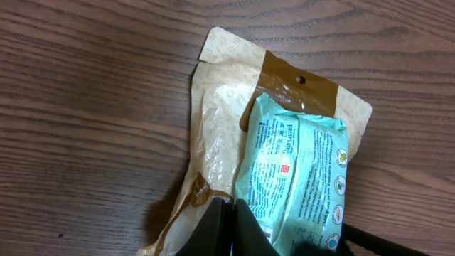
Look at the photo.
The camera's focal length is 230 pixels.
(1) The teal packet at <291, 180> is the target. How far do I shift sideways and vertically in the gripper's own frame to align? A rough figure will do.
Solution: It's 4 cm to the right and 3 cm down in the gripper's frame.
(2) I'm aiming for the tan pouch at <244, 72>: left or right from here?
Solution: The tan pouch at <244, 72>? right.
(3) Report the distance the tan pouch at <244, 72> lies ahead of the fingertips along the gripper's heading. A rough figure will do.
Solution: Close to 9 cm.
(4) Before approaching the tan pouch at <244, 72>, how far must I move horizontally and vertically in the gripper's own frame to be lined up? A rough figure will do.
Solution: The alignment correction needed for the tan pouch at <244, 72> in the gripper's frame is 1 cm to the right and 4 cm up.
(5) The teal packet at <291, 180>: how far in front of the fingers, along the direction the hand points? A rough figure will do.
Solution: Still 5 cm.
